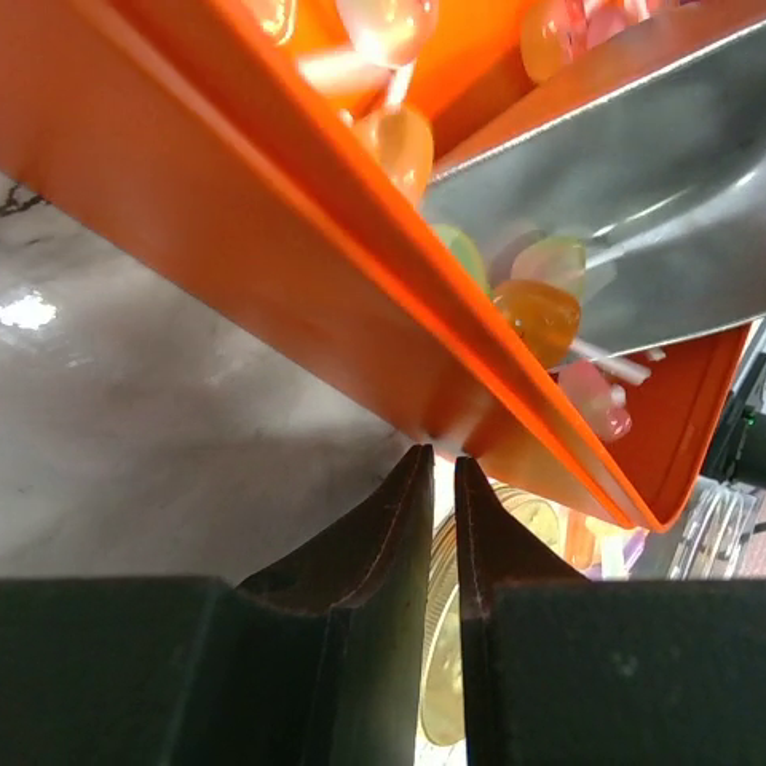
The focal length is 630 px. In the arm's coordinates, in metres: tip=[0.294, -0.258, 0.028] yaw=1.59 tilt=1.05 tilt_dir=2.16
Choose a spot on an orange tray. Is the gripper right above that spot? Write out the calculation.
Orange tray: at (153, 115)
Spot straight below the gripper: (441, 469)
Gap right in the image ≈ -0.073 m
Gap up in the image ≈ 0.074 m
Image right, in the arm's axes = (cos(yaw), sin(yaw)) = (cos(1.59), sin(1.59)) = (-0.019, 1.000)
Image up, in the arm's axes = (-sin(yaw), cos(yaw)) = (-1.000, -0.019)
Move = gap right × image right + gap up × image up = -0.073 × (-0.019, 1.000) + 0.074 × (-1.000, -0.019) = (-0.073, -0.074) m
Goal = tip + move = (0.294, -0.258) + (-0.073, -0.074) = (0.221, -0.332) m
Length of the move = √((-0.073)² + (-0.074)²) = 0.104 m
Lined up (within 0.02 m)? 0.104 ≥ 0.02, so no
